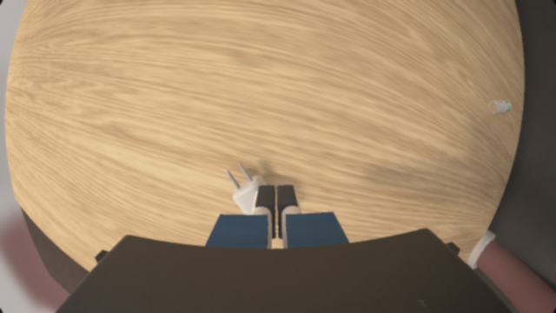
Prompt: Please report the distance between the lens and the plug at [246, 190].
Response: I'd say 0.15 m.

Prompt: Estimate, in the real 3D scene, the distance from the battery at [493, 107] to the plug at [246, 190].
Response: My estimate is 0.35 m.

Prompt: If I'm looking through this camera, how far away is the battery at [493, 107]?
Response: About 0.15 m from the camera.

Prompt: Depth of the point at [276, 123] from the viewer?
Response: The camera is 0.16 m from the point at [276, 123].

Prompt: what is distance of the point at [484, 116] to the camera
Response: 0.16 m or so.

